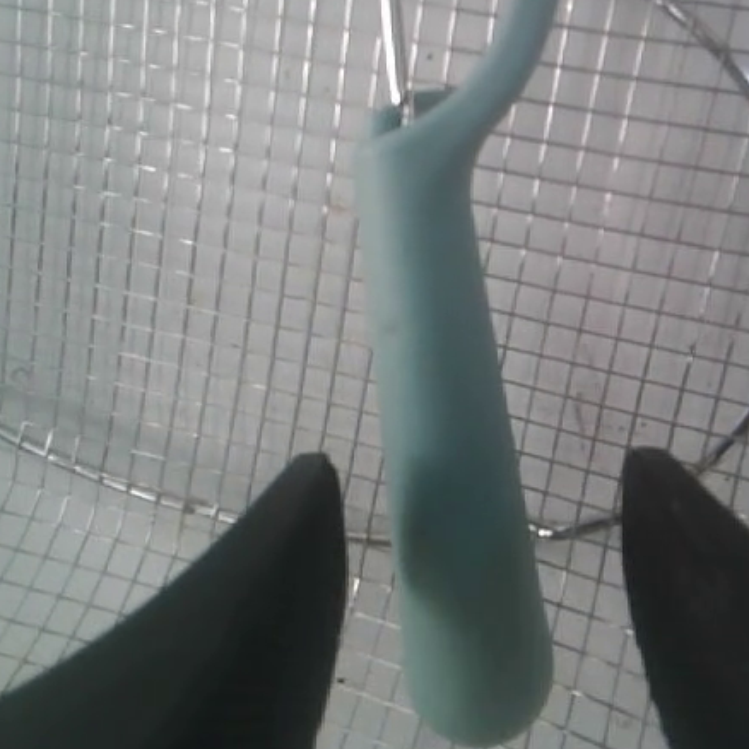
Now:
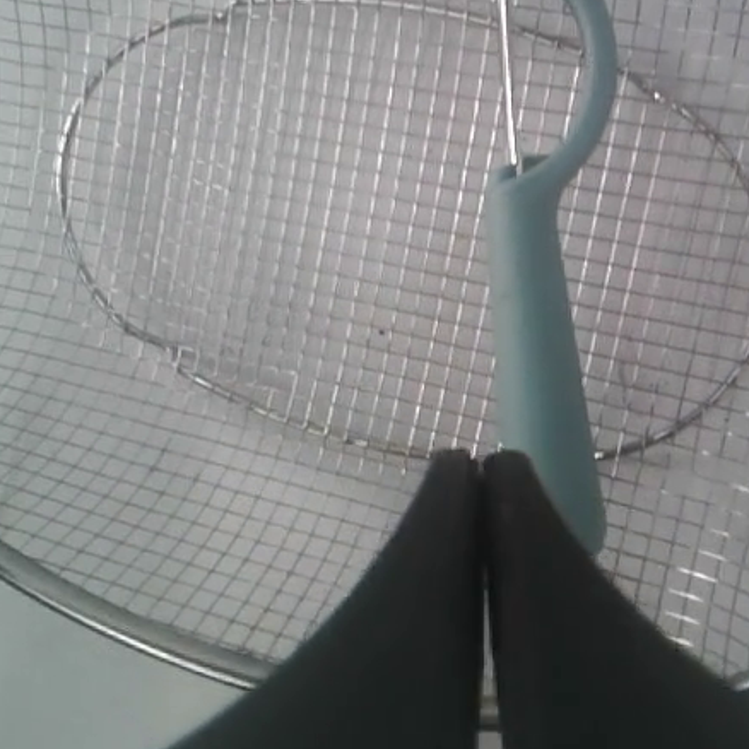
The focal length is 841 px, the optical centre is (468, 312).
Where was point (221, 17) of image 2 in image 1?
out of view
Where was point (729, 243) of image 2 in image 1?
[741, 225]
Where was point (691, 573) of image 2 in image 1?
hidden
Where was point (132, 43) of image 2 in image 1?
out of view
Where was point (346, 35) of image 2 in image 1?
out of view
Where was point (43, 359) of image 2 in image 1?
out of view
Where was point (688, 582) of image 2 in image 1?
hidden
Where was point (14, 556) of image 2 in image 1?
out of view
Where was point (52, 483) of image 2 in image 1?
out of view
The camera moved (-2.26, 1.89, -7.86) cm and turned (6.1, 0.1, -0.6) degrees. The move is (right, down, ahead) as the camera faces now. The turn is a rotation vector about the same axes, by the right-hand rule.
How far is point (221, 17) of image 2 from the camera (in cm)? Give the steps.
Match in image 1: out of view, so can't triangulate
Depth ~ 24.3 cm
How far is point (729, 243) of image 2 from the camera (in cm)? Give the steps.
Match in image 1: (741, 225)
Lens distortion: small
Corrected for the turn = (741, 225) rotated by (-6.1, -0.1, 0.6) degrees = (738, 318)
Parallax in y = 318 - 243 = 75 px
Pixels from centre = 318 - 312 = 6 px
Depth = (focal length * move down - pixels from centre * move ahead) / parallax = (841 * 1.89 - 6 * (-7.86)) / 75 = (1589.49 - (-47.16)) / 75 = 1636.65 / 75 = 21.8 cm
